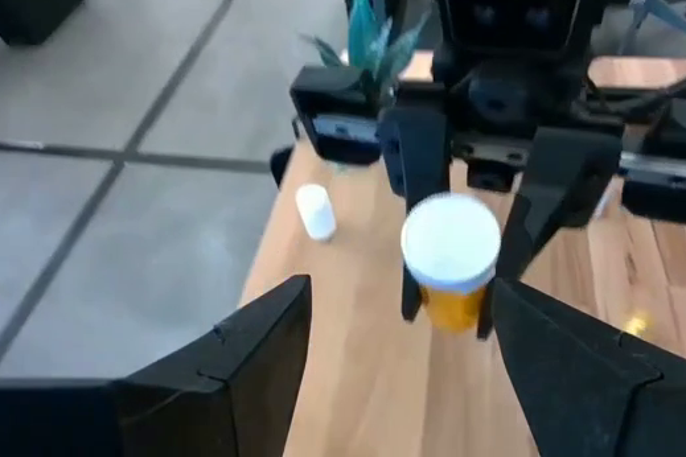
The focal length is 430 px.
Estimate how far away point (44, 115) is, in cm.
230.5
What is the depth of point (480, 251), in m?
0.112
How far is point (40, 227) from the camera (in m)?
1.852
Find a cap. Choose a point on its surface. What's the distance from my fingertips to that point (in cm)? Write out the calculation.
Where the fingertips would meet: pixel (411, 297), depth ≈ 11.0 cm
Cap: pixel (450, 239), depth ≈ 11.4 cm
Forward = object depth − fingertip depth = 11.4 − 11.0 = 0.4 cm
Right of the fingertips ≈ 1.1 cm
Down from the fingertips ≈ -1.5 cm
Straight-line distance = √(forward² + right² + down²) = √(0.4² + 1.1² + (-1.5)²) = 1.9 cm
